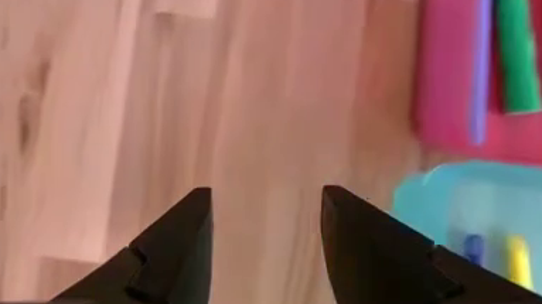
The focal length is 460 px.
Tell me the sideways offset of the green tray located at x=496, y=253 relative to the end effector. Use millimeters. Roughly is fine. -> right 148 millimeters
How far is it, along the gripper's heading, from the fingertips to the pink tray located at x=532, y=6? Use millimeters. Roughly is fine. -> 194 millimeters
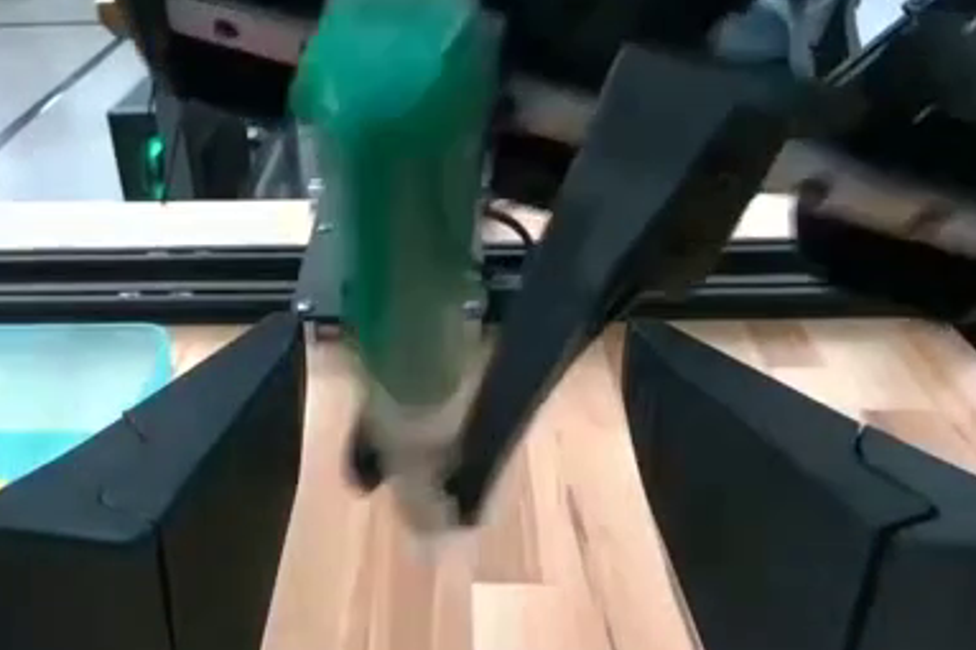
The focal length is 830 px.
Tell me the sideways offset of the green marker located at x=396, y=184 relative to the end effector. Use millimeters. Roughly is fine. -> left 11 millimeters
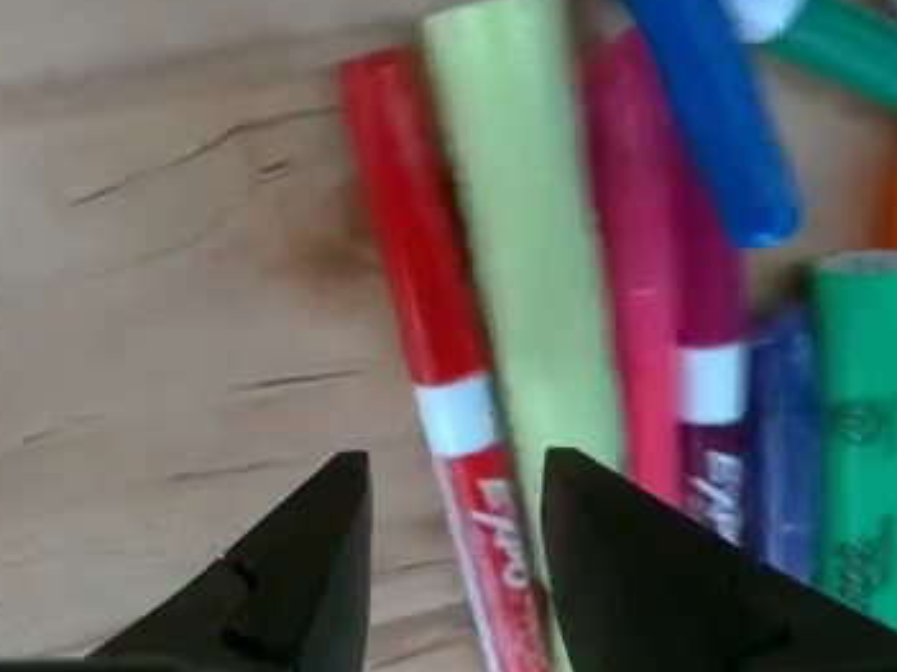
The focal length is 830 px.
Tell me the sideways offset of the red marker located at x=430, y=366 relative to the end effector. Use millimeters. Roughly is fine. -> left 4 millimeters
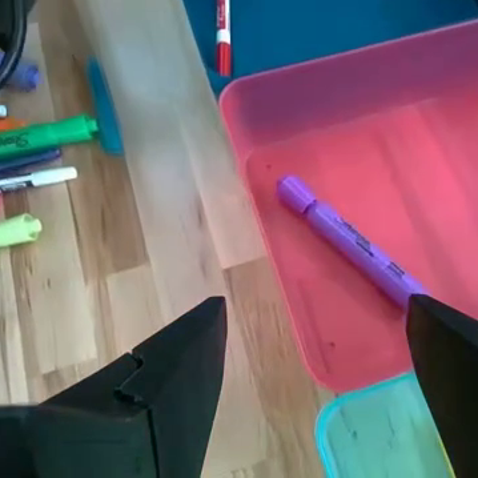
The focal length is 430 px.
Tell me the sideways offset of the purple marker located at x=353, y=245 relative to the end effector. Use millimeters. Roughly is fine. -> right 35 millimeters
